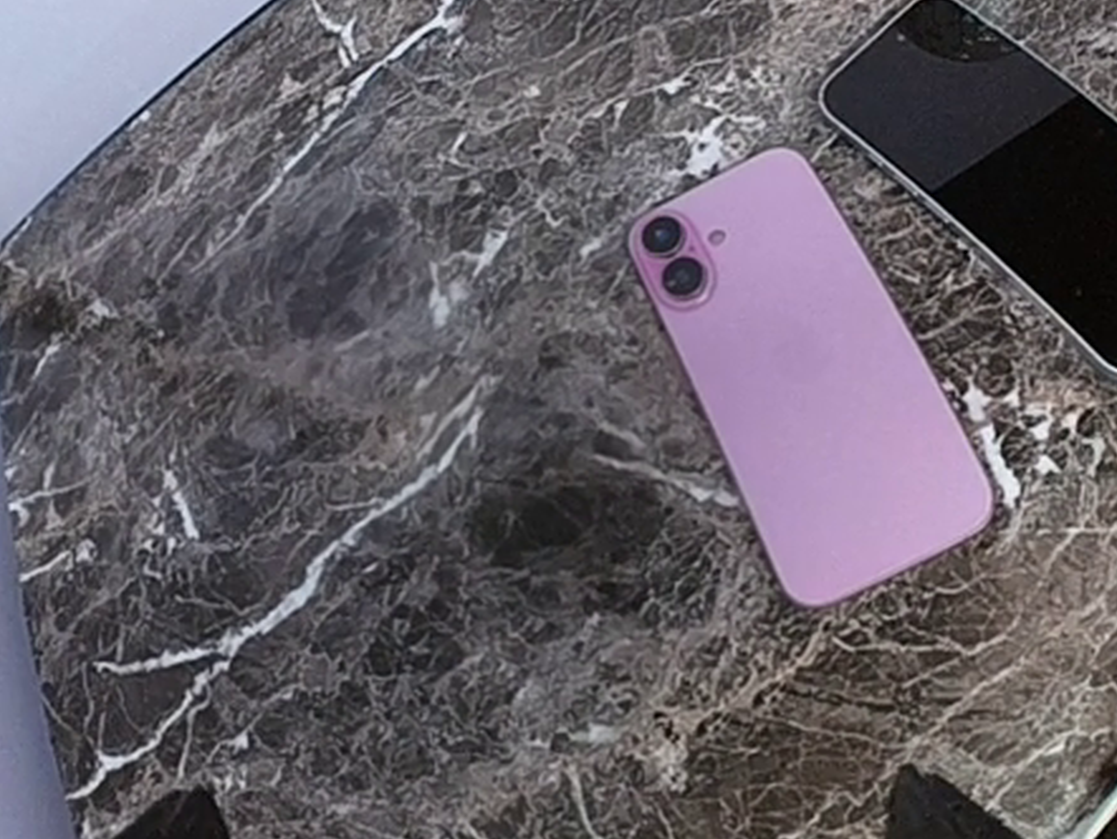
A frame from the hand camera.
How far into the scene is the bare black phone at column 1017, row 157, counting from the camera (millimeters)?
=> 248
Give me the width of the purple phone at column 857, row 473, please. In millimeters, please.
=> 70
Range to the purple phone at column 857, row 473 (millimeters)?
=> 246
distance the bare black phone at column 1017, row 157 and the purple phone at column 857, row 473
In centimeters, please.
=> 11.8
